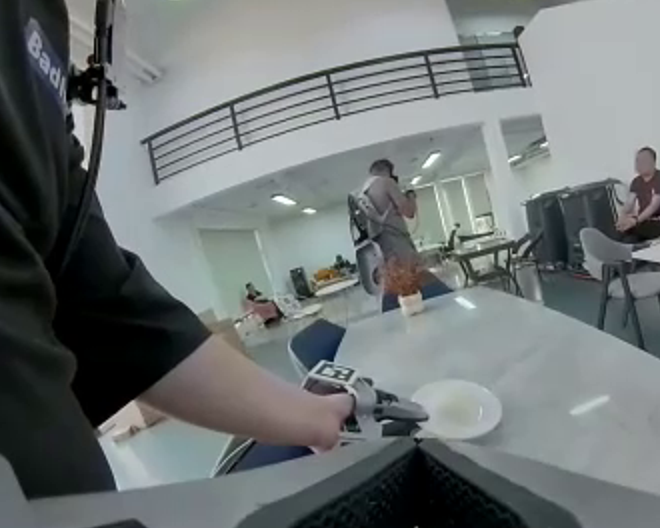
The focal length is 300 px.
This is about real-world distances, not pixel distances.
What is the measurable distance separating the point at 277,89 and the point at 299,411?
486.5 cm

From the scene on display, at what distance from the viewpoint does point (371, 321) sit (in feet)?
4.13

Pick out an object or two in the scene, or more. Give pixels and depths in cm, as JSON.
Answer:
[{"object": "plate", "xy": [455, 411], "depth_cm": 42.3}]

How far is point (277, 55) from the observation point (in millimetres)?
4258

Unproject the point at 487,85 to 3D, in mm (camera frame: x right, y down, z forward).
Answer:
(2242, -2865, 3930)

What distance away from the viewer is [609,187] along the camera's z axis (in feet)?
7.27

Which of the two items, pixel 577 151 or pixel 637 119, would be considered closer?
pixel 637 119

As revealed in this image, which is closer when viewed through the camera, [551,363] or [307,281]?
[551,363]

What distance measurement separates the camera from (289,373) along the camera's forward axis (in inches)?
140.66

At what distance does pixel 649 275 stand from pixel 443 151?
15.336ft

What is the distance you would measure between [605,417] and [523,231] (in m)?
4.45

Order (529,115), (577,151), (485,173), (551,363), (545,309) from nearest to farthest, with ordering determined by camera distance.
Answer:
(551,363), (545,309), (577,151), (529,115), (485,173)

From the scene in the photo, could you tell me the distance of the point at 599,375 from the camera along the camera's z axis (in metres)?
0.37

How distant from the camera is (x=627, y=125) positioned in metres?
2.07

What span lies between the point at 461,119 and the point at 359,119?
1471 mm

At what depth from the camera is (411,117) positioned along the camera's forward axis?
4.04 metres

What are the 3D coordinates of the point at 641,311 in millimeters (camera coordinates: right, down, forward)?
(2480, 339, 1595)

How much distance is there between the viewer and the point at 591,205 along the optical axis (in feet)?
7.53
